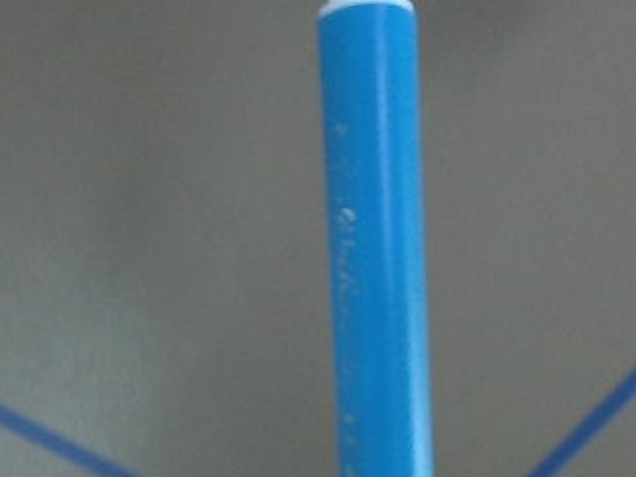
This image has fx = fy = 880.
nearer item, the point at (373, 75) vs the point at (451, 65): point at (373, 75)
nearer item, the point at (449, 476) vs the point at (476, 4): point at (476, 4)
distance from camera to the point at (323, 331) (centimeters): 38.1
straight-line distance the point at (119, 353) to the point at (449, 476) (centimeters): 16.2
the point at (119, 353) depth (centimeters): 38.2
